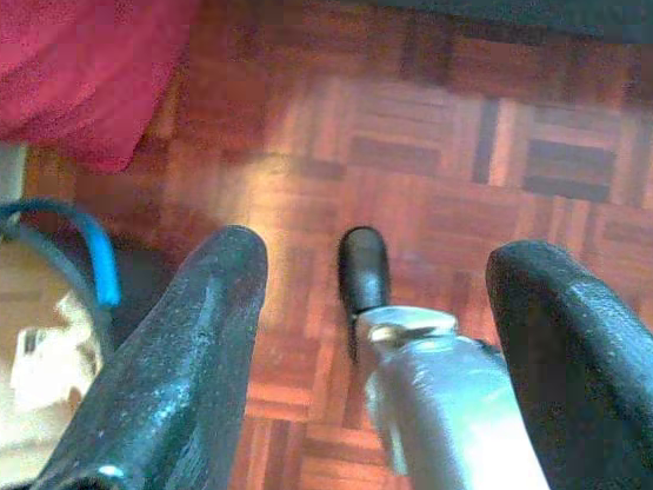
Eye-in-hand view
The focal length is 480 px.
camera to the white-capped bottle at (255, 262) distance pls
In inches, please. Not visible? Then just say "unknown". unknown
